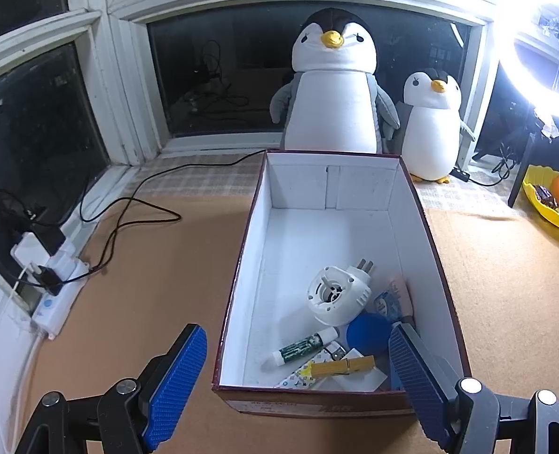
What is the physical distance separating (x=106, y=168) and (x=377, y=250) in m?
0.580

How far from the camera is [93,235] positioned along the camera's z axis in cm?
44.3

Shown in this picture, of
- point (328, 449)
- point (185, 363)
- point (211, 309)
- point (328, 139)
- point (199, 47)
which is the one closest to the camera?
point (185, 363)

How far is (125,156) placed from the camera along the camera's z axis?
577mm

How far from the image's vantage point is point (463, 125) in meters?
0.438

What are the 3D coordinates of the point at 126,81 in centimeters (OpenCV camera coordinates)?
(-31.9, -30.6, 48.5)

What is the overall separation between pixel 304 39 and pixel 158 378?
0.465 metres

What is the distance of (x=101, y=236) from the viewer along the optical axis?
43.9 cm

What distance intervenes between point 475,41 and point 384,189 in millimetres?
369

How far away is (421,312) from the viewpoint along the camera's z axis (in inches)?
10.61

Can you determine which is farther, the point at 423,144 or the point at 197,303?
the point at 423,144

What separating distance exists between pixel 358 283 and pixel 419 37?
477 millimetres

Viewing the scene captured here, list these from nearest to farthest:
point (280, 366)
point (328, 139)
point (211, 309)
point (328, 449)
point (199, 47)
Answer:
1. point (328, 449)
2. point (280, 366)
3. point (211, 309)
4. point (328, 139)
5. point (199, 47)

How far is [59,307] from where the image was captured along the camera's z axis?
1.028 feet

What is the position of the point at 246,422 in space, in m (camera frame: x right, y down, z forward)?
(-0.035, 0.187, 0.232)

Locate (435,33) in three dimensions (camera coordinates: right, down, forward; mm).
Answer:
(283, -377, 398)

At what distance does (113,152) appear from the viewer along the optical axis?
55.9 centimetres

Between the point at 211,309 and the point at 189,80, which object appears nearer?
the point at 211,309

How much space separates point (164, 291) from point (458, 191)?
53.3 centimetres

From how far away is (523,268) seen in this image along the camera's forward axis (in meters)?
0.334

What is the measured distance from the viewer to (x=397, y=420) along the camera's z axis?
0.219m

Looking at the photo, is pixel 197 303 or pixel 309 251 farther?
pixel 309 251

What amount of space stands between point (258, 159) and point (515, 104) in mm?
569
